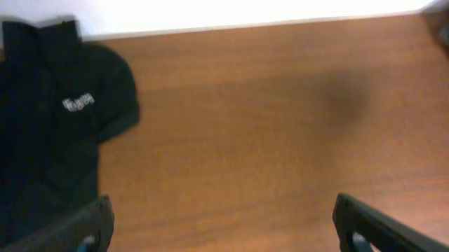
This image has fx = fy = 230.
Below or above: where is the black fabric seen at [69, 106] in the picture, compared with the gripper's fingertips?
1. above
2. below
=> 1.
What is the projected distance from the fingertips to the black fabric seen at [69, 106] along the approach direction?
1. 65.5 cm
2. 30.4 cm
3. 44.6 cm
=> 2.
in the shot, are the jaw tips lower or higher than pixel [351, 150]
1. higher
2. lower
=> 2.
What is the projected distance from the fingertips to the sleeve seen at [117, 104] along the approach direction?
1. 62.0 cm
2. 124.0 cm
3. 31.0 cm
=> 3.
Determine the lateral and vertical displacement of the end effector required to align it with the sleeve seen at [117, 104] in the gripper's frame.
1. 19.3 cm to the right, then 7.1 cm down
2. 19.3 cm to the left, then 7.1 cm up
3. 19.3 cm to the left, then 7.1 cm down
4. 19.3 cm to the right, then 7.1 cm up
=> 3.
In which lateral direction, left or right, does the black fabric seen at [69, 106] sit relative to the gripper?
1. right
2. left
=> 2.
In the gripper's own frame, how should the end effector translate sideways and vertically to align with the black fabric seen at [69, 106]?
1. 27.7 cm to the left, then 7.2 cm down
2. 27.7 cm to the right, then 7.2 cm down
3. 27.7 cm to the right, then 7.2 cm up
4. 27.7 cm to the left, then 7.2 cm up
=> 1.
